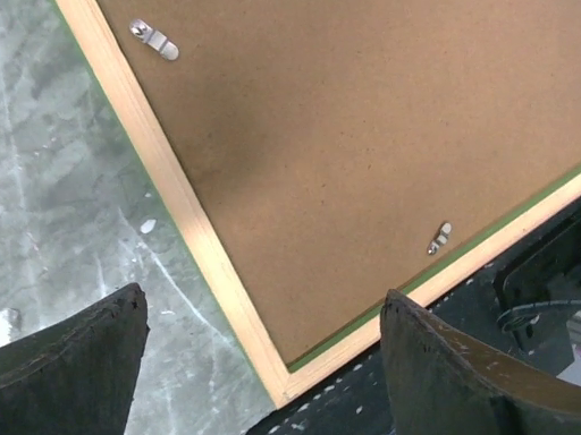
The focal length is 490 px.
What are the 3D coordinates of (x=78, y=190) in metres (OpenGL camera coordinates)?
(-0.099, 0.012, -0.228)

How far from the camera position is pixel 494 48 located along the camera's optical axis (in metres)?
0.304

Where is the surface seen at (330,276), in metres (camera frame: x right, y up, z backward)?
(0.023, -0.034, -0.277)

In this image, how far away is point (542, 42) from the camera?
1.056ft

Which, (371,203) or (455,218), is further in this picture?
(455,218)

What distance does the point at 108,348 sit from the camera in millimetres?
114

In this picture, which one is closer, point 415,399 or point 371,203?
point 415,399

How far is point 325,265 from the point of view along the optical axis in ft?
0.898

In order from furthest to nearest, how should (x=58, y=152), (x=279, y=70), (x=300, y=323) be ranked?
1. (x=300, y=323)
2. (x=279, y=70)
3. (x=58, y=152)

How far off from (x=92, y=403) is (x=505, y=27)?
310 millimetres

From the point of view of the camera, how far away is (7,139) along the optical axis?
0.214 metres

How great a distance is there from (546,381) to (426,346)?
26mm

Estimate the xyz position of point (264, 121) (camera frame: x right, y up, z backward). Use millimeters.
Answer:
(-13, 48, -249)

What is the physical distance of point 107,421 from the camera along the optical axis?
4.44 inches

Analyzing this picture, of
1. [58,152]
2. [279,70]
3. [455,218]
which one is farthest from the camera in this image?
[455,218]

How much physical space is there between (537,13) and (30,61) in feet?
0.970

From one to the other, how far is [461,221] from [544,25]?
138 millimetres

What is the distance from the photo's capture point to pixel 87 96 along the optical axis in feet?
0.740

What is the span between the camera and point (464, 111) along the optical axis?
30.1 cm

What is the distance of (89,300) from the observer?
9.28 inches

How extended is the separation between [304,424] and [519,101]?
24.6cm

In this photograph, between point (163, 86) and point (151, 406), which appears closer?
point (163, 86)

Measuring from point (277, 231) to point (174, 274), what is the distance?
5.8 cm
